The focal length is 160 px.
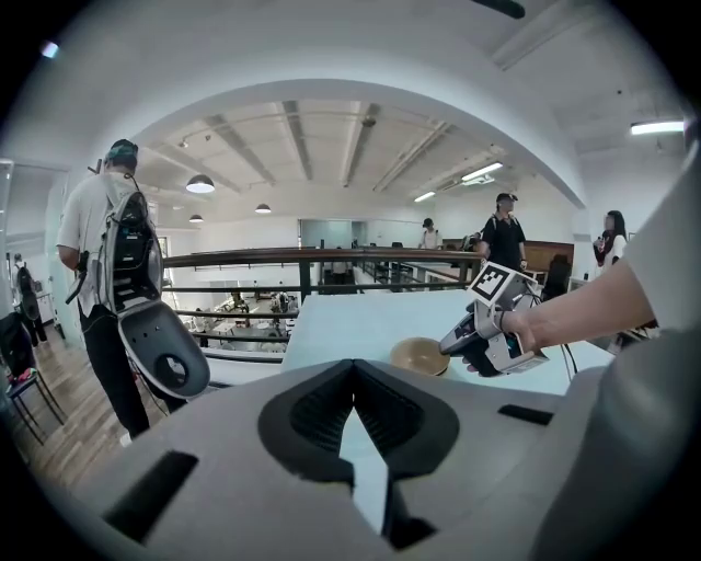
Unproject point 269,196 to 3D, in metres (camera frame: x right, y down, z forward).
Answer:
(-2.805, -3.036, 5.302)

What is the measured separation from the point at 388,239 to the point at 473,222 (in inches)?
113.53

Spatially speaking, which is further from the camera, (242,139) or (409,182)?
(409,182)

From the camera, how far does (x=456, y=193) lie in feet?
15.438

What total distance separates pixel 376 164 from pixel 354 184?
49.41 inches

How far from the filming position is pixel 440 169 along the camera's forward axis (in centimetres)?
387.8

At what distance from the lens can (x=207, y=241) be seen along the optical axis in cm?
512.0

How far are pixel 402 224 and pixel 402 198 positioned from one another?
957 mm

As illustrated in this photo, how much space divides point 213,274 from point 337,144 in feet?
21.077

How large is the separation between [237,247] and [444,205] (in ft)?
25.585

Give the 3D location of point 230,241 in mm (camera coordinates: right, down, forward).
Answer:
(-4366, -1456, 5358)

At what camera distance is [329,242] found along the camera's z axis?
19.358 ft

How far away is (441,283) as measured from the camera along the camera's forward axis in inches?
43.05

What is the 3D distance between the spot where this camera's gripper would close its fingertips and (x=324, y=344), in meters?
0.352

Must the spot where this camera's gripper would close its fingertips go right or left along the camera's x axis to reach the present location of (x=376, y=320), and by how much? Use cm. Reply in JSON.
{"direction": "right", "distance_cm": 9.3}

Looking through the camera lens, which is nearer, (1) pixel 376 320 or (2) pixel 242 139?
(1) pixel 376 320

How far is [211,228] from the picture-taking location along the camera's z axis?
5.088 m

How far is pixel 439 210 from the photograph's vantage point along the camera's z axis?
18.192ft

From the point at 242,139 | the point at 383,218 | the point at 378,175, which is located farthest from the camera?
the point at 383,218

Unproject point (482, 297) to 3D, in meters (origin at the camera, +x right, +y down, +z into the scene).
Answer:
(0.205, 0.026, 0.211)

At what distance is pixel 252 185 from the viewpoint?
16.745ft

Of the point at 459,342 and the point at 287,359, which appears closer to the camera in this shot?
the point at 459,342

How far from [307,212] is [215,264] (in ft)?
17.316

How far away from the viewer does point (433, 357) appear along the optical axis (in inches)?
11.86

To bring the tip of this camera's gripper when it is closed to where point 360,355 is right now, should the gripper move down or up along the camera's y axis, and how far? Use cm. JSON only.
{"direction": "down", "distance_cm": 13.2}

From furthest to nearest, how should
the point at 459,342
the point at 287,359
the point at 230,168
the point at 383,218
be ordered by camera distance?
the point at 383,218 → the point at 230,168 → the point at 287,359 → the point at 459,342

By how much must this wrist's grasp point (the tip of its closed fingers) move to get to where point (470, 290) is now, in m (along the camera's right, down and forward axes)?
(0.198, -0.036, 0.131)
